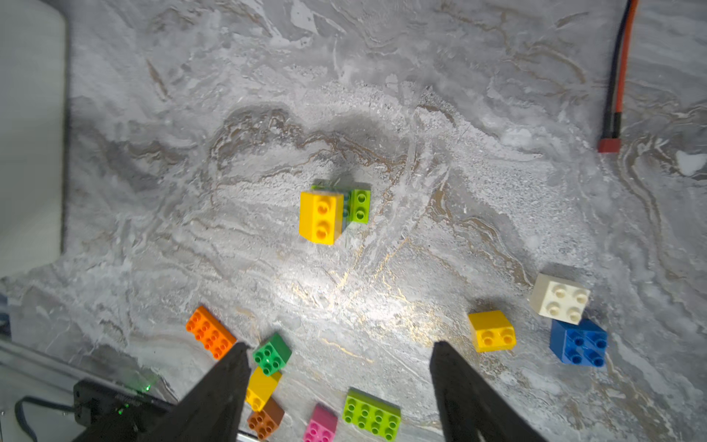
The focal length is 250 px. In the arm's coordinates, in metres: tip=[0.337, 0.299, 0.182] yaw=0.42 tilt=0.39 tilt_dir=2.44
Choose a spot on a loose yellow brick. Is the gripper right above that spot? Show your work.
Loose yellow brick: pixel (492, 331)
Spot straight below the gripper: (373, 248)
Gap right in the picture: about 0.111 m
Gap up in the picture: about -0.062 m
Picture right, in the arm's axes = (cos(yaw), sin(yaw)) = (cos(0.42), sin(0.42)) = (0.913, 0.408)
Picture up, in the arm's axes = (-sin(yaw), cos(yaw)) = (-0.408, 0.913)
Move = gap right * picture right + gap up * picture up = 0.111 * (0.913, 0.408) + (-0.062) * (-0.408, 0.913) = (0.127, -0.011) m
New position = tip + move = (0.337, 0.299) + (0.127, -0.011) = (0.464, 0.288) m
Length of the move = sqrt(0.127^2 + (-0.011)^2) = 0.127 m
Lined up (within 0.02 m)? 0.127 >= 0.02, so no
